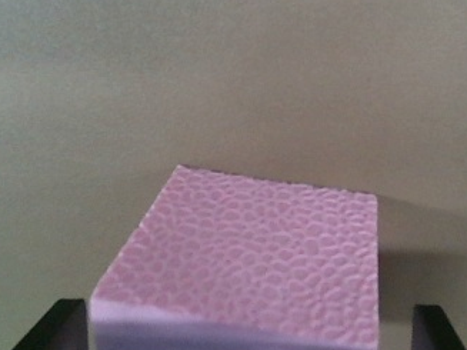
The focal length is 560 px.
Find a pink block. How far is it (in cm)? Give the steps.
Position in the image: (246, 310)
Opposite edges: (90, 312), (377, 312)
Span in the image = 377 − 90 = 287 px
Real span ≈ 5.9 cm
Distance from the camera = focal length × real span / span in the image = 560 × 5.9 / 287 = 11.5 cm
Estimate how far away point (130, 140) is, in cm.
16.3
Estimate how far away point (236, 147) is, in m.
0.16
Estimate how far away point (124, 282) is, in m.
0.12
